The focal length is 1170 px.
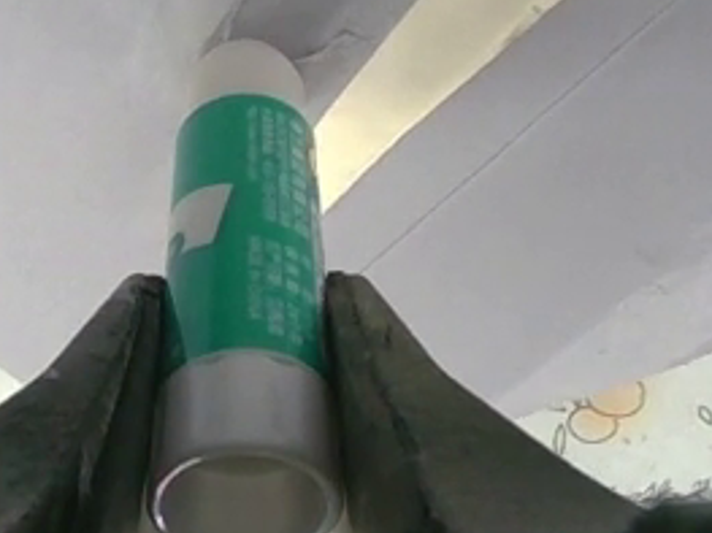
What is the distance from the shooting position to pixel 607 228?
0.19 meters

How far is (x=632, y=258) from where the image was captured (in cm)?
19.4

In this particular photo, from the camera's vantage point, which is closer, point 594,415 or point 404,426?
point 404,426

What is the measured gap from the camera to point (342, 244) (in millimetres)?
194

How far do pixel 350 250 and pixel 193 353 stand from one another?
0.241 ft

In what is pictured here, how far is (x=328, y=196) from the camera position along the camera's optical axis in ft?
0.62

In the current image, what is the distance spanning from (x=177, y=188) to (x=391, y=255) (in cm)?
5.4

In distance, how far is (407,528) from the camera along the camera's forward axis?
7.8 cm

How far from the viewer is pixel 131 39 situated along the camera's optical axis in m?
0.17

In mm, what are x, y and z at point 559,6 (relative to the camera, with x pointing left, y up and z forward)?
(-29, 38, 170)

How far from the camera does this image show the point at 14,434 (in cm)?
9.1

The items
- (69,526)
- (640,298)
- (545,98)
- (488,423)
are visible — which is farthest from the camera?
(640,298)

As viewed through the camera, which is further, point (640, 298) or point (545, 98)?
point (640, 298)

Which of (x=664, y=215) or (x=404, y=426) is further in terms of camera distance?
(x=664, y=215)

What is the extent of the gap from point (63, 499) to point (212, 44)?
0.11 meters

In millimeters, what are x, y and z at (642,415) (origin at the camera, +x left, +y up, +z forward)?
(-49, -25, 212)

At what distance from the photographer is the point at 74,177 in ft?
0.62

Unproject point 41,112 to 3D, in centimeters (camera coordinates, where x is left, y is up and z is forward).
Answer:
(5.0, 2.5, 18.1)

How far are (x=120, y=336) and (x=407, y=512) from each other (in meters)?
0.05

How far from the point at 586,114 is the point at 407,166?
0.03m

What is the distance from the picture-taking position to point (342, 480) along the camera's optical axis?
0.12 m

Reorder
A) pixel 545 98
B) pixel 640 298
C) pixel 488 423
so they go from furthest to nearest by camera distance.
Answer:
pixel 640 298 → pixel 545 98 → pixel 488 423

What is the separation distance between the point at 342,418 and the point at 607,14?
8.1 centimetres
